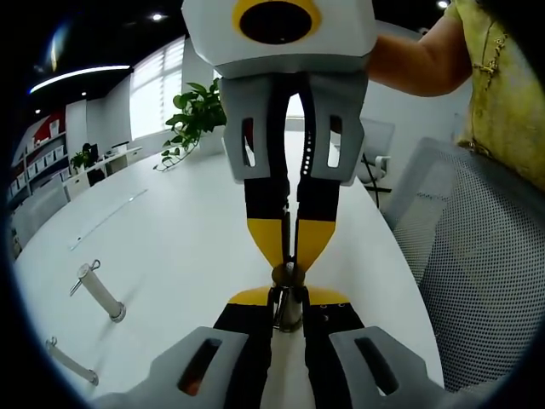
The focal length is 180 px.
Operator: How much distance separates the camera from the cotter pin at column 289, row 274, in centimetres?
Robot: About 10.3 cm
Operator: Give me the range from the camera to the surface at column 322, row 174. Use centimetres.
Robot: About 9.1 cm
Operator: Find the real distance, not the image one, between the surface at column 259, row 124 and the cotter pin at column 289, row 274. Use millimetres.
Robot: About 87 mm
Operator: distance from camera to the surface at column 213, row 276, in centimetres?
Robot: About 16.9 cm
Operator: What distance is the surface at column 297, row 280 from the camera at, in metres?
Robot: About 0.101 m
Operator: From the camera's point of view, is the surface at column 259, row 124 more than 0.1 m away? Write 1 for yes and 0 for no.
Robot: 0
